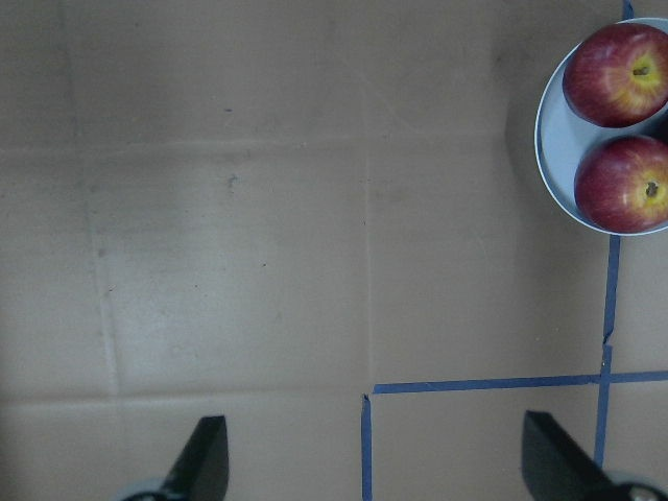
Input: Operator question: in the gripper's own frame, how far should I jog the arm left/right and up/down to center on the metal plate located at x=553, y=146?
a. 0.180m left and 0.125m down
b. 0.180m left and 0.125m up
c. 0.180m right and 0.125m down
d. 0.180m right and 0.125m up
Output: d
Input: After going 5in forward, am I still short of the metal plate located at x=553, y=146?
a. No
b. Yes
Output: b
